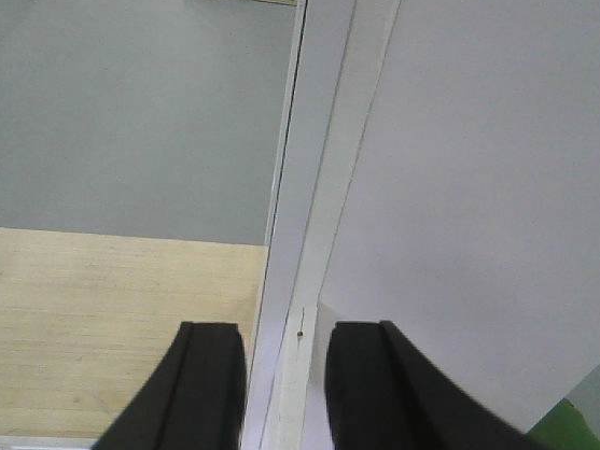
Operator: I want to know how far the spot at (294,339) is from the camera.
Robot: Relative to the camera, the spot at (294,339) sits at a depth of 604 millimetres.
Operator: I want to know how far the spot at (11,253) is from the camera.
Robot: Relative to the camera, the spot at (11,253) sits at a depth of 1285 millimetres.
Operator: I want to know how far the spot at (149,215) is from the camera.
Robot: Relative to the camera, the spot at (149,215) sits at a depth of 1457 millimetres.
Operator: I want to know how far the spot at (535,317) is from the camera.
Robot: Relative to the camera, the spot at (535,317) sits at a depth of 640 millimetres.
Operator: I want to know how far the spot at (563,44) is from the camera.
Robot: Relative to the camera, the spot at (563,44) sits at a depth of 402 millimetres.
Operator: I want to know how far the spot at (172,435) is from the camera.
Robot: Relative to the camera, the spot at (172,435) sits at a depth of 80 millimetres.
